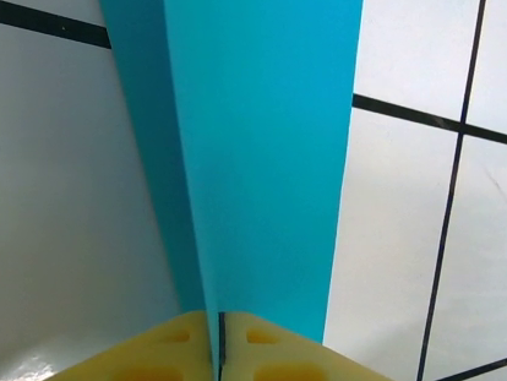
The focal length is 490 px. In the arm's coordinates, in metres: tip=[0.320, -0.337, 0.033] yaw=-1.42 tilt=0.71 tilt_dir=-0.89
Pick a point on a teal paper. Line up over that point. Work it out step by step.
Teal paper: at (256, 39)
Spot straight below the gripper: (159, 297)
Offset right in the image ≈ 0.026 m
Offset up in the image ≈ 0.060 m
Image right, in the arm's axes = (cos(yaw), sin(yaw)) = (cos(-1.42), sin(-1.42)) = (0.150, -0.989)
Image up, in the arm's axes = (-sin(yaw), cos(yaw)) = (0.989, 0.150)
Move = offset right * image right + offset up * image up = 0.026 * (0.150, -0.989) + 0.060 * (0.989, 0.150) = (0.063, -0.017) m
Goal = tip + move = (0.320, -0.337) + (0.063, -0.017) = (0.383, -0.354) m
Length of the move = sqrt(0.063^2 + (-0.017)^2) = 0.065 m
Lined up before the move (within 0.02 m)? 0.065 >= 0.02, so no
